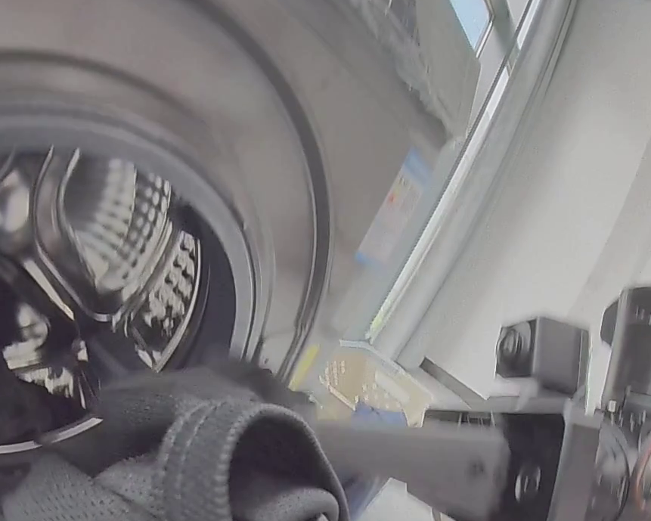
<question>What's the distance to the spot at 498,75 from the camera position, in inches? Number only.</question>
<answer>86.4</answer>
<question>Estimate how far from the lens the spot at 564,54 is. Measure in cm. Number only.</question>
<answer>222.2</answer>
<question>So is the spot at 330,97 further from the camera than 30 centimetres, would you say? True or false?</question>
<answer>false</answer>
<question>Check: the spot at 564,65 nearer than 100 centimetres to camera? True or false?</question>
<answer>false</answer>
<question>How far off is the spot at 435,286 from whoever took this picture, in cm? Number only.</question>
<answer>221.0</answer>
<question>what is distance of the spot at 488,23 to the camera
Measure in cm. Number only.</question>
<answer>197.3</answer>
